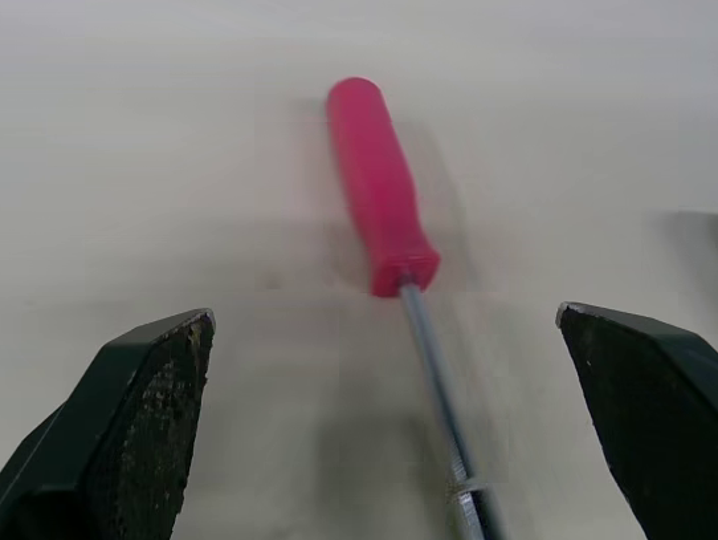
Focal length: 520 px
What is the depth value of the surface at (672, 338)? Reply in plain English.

I'd estimate 3.0 in.

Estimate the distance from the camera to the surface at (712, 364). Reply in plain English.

It's roughly 2.8 in from the lens.

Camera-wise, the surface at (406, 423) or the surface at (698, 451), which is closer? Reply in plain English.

The surface at (698, 451) is closer.

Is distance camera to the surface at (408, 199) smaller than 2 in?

no

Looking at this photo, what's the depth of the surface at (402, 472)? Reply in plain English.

About 4.5 in.

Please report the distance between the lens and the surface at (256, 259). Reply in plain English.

The depth is 5.7 in.

